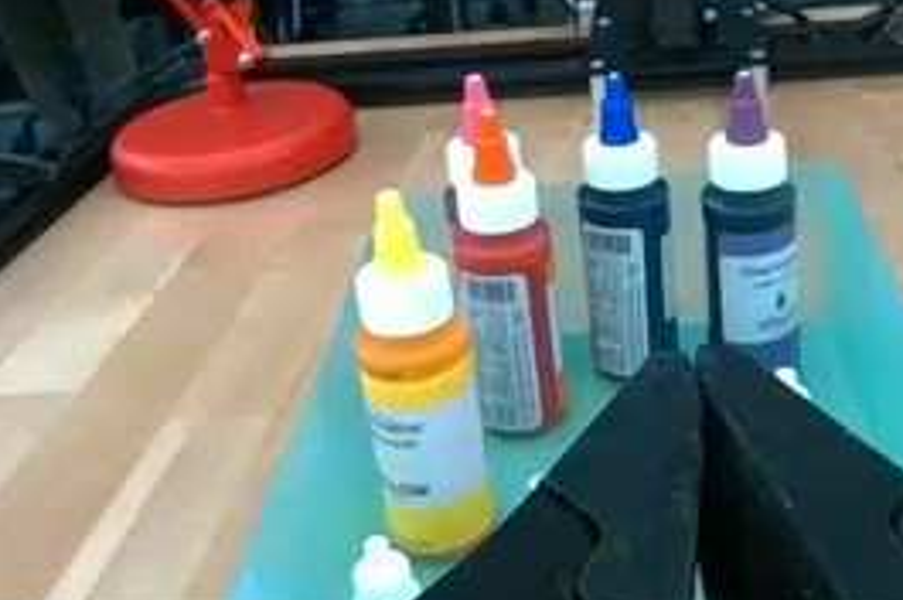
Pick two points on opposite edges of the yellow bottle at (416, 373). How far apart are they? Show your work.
True size ≈ 3.3 cm
Edge pixels: (363, 381), (471, 366)
Size in pixels = √((471 − 363)² + (381 − 366)²) = 109 px
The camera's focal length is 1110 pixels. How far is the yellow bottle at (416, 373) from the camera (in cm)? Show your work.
Depth = focal length × true size / size in pixels = 1110 × 3.3 / 109 = 33.6 cm
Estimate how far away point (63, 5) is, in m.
1.80
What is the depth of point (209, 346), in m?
0.49
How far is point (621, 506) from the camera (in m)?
0.07
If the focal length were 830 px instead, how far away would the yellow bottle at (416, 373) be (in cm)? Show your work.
Depth = focal length × true size / size in pixels = 830 × 3.3 / 109 = 25.1 cm
